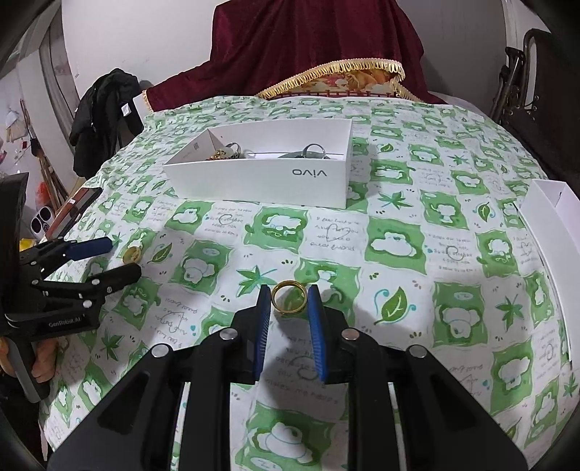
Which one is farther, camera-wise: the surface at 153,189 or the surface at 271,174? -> Comparing the surface at 271,174 and the surface at 153,189, the more distant object is the surface at 153,189.
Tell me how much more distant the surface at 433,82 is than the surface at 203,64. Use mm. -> Measured from the camera, the surface at 433,82 sits behind the surface at 203,64 by 98 millimeters.
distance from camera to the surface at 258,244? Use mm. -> The estimated depth of the surface at 258,244 from the camera is 168 millimeters.
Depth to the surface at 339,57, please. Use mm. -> Seen from the camera, the surface at 339,57 lies at a depth of 341 millimeters.
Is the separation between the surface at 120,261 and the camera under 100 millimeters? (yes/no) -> no
